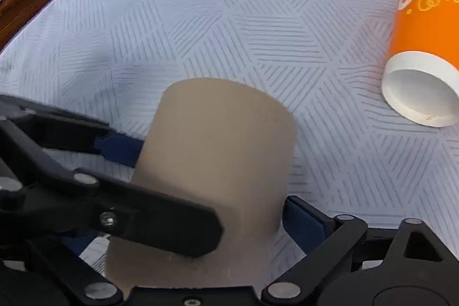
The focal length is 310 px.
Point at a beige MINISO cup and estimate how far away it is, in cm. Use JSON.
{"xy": [219, 148], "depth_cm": 11.3}
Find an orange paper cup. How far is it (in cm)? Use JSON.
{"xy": [427, 76], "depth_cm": 13.8}
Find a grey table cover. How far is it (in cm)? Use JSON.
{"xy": [288, 16], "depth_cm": 24.4}
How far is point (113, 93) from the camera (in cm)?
25.1
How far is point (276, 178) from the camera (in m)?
0.119
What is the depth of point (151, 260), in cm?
10.0
